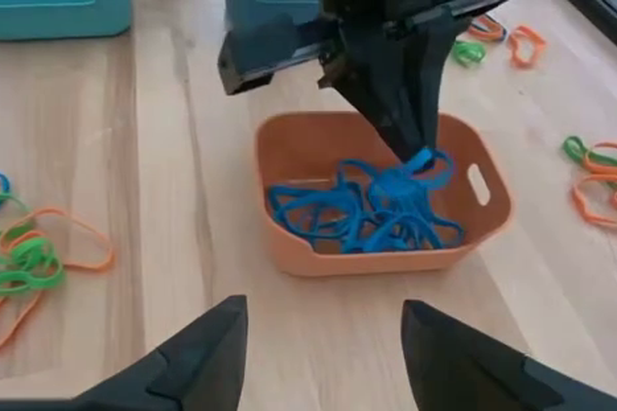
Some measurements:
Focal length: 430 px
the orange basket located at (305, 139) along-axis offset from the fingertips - 20.9 centimeters
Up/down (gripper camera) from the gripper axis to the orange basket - Up
